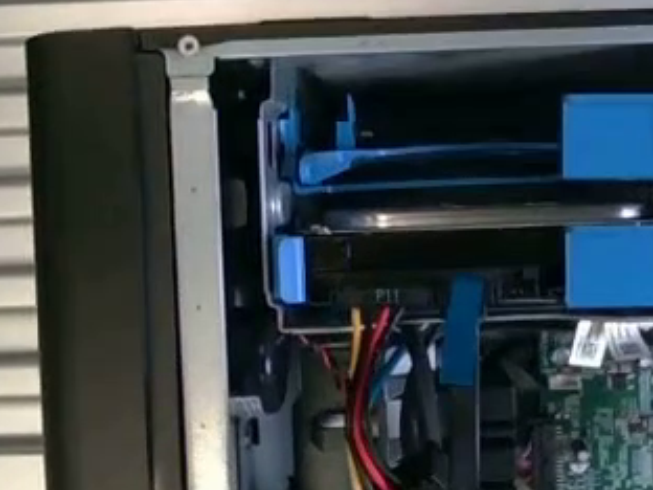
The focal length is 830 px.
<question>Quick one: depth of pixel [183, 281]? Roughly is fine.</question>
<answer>20 cm.</answer>
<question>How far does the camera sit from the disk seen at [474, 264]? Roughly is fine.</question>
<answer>21 cm.</answer>
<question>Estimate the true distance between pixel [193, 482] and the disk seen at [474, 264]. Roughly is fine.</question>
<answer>9 cm.</answer>
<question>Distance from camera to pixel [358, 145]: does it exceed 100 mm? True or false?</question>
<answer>True.</answer>
